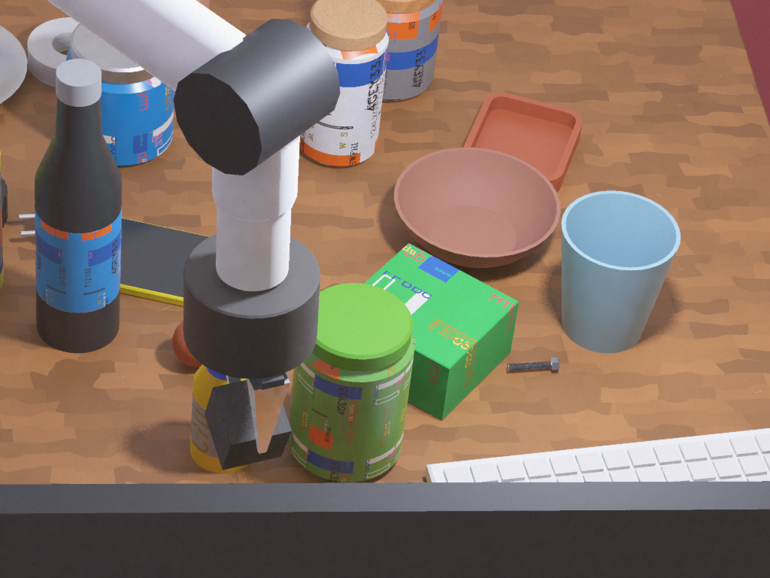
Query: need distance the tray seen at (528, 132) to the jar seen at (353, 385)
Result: 0.44 m
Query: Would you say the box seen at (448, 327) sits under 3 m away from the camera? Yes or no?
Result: yes
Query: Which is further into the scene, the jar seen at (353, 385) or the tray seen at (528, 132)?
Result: the tray
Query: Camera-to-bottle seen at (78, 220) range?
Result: 1.69 m
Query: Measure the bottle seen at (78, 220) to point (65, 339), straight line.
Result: 0.11 m
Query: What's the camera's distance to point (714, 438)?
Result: 1.75 m
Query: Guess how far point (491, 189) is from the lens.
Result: 1.92 m
